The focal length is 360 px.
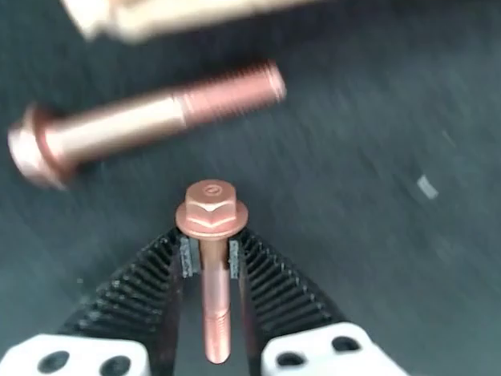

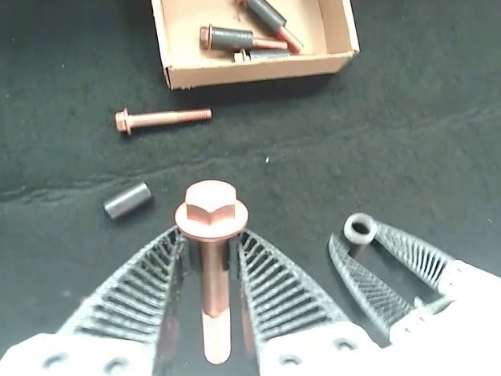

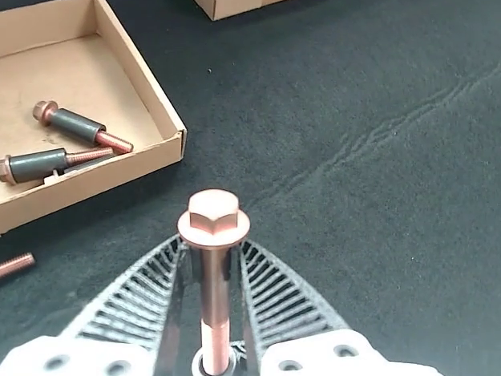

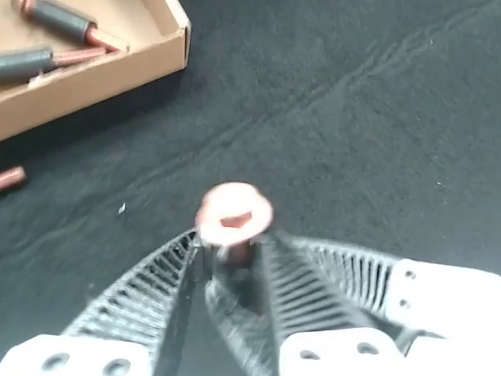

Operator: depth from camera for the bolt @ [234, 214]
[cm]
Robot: 10.9 centimetres.
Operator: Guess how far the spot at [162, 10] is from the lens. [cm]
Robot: 22.9 centimetres.
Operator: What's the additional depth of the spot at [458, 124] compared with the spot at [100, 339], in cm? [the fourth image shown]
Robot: 20.6 centimetres.
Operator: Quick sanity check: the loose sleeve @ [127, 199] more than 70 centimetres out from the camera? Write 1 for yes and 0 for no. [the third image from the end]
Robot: 0
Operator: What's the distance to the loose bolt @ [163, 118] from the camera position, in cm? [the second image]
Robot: 29.0 centimetres.
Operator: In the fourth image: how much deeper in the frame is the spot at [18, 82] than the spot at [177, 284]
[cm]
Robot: 12.5 centimetres.
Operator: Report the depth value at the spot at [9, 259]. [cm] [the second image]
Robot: 26.7 centimetres.
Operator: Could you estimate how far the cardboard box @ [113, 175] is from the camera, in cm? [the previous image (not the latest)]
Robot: 24.7 centimetres.
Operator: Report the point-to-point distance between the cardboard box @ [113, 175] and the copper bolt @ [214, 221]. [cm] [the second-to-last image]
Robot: 16.7 centimetres.
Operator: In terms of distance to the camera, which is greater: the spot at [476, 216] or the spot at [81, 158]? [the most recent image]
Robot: The spot at [476, 216].
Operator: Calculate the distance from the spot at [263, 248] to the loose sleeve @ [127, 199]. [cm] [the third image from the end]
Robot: 18.6 centimetres.
